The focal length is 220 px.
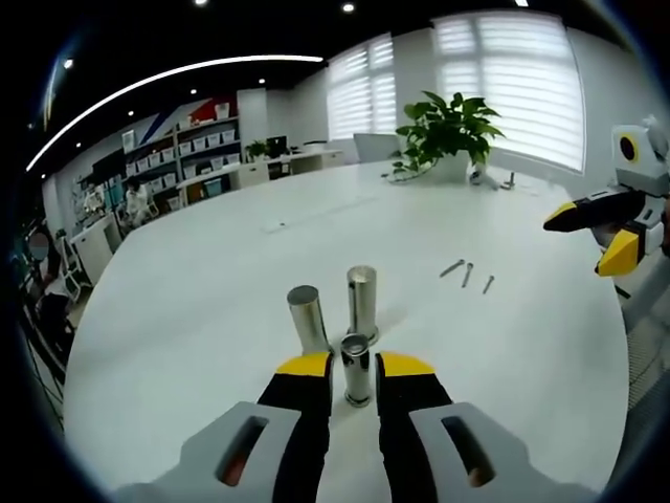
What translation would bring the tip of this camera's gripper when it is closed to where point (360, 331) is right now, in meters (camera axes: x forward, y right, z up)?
(0.050, 0.005, 0.000)

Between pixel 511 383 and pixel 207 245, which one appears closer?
pixel 511 383

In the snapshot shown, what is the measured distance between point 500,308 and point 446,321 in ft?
0.224

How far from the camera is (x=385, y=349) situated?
16.5 cm

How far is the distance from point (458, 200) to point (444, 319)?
0.441 meters

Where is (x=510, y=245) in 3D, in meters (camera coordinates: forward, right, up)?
(0.301, 0.268, 0.017)

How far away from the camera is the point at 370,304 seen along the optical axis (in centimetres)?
15.3

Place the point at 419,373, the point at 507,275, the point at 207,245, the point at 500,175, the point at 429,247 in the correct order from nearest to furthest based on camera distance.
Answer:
the point at 419,373 < the point at 507,275 < the point at 429,247 < the point at 207,245 < the point at 500,175

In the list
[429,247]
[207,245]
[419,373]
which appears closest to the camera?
[419,373]

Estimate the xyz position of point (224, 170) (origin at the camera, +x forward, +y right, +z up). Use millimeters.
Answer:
(2492, -1691, 1159)

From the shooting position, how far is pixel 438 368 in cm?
14.3

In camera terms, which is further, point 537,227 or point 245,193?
point 245,193

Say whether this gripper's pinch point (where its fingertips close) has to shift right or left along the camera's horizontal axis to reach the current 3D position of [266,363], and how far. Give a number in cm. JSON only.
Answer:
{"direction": "left", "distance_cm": 7.1}

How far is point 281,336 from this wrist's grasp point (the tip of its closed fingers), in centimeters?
9.3

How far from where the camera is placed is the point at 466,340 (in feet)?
0.533

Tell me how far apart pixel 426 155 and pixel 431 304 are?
653mm

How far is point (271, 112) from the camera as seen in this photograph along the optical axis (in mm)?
4366

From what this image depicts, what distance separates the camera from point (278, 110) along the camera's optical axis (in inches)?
175.42

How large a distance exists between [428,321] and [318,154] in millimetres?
3205

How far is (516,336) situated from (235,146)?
5.402 m

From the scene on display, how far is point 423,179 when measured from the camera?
0.770 m

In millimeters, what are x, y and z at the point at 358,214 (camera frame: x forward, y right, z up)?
(444, 18, 85)

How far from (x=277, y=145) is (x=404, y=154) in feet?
10.688

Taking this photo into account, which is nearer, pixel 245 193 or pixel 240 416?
pixel 240 416

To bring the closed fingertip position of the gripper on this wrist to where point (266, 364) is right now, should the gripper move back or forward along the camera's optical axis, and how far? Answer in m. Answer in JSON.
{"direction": "forward", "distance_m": 0.039}

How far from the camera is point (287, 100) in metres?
4.473

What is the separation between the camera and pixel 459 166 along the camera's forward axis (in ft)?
2.285
